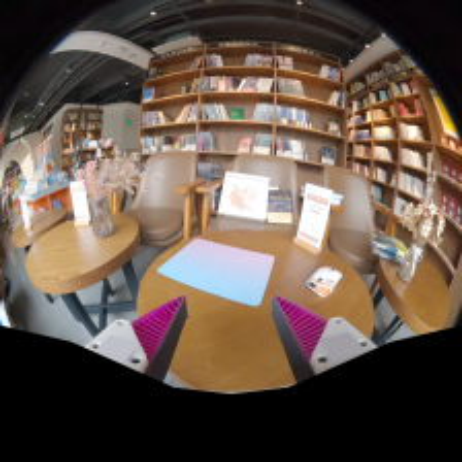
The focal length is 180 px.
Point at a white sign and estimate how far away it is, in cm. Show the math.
Position in the image: (246, 196)
Edges: (221, 192), (267, 199)
Size in the image = sqrt((267 - 221)^2 + (199 - 192)^2) = 47 px
Physical size ≈ 29.4 cm
Depth = focal length * physical size / size in the image = 180 * 29.4 / 47 = 112.6 cm
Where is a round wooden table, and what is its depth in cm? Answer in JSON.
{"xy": [248, 326], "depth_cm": 29.5}
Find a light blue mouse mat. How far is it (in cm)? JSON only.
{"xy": [217, 269], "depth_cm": 45.1}
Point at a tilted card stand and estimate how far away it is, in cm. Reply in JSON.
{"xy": [314, 217], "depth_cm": 54.0}
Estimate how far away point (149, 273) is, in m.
0.41
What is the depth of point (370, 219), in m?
1.02
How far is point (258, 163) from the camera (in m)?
1.15
